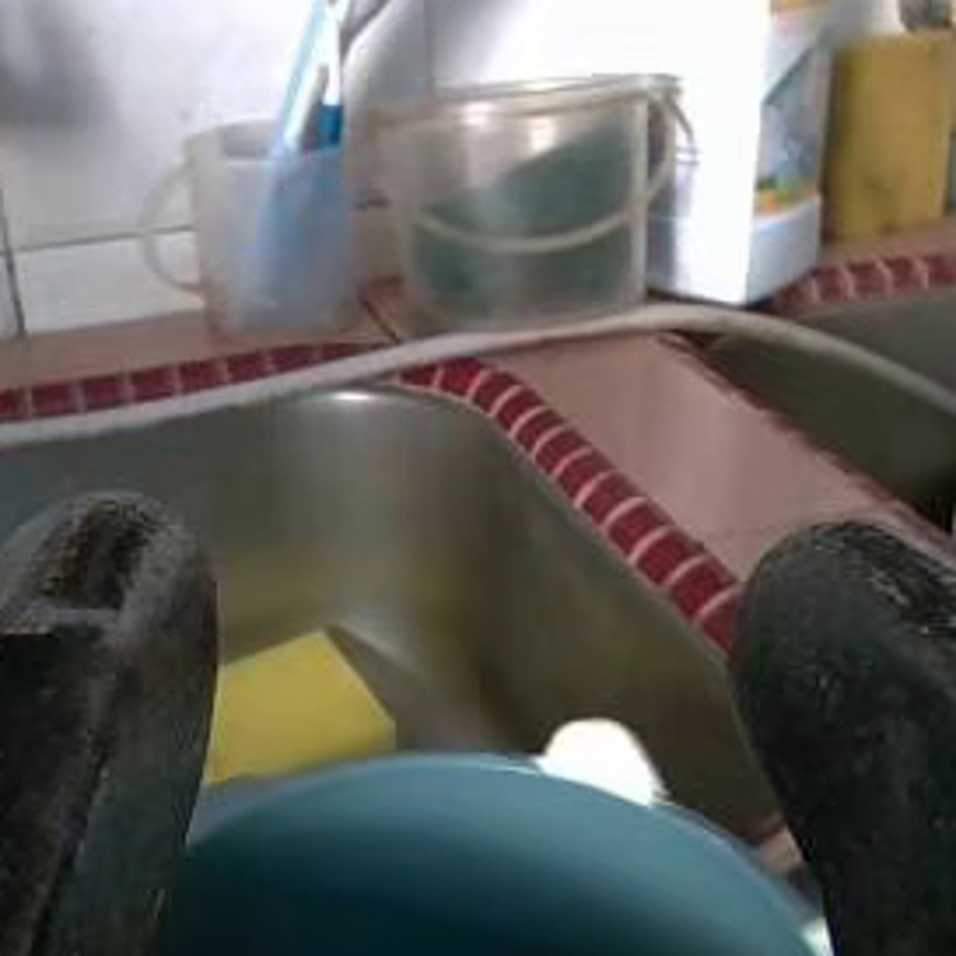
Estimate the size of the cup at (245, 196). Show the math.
Actual size: about 8.3 cm
Edge pixels: (243, 124), (251, 330)
Apparent size = sqrt((251 - 243)^2 + (330 - 124)^2) = 206 px
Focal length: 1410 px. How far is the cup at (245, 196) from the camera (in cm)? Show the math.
Distance from the camera = focal length * actual size / apparent size = 1410 * 8.3 / 206 = 56.8 cm
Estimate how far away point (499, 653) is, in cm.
53.5
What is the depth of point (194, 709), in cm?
9.5
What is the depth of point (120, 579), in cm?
8.6
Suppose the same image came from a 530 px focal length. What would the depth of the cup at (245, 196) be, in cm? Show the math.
Distance from the camera = focal length * actual size / apparent size = 530 * 8.3 / 206 = 21.4 cm
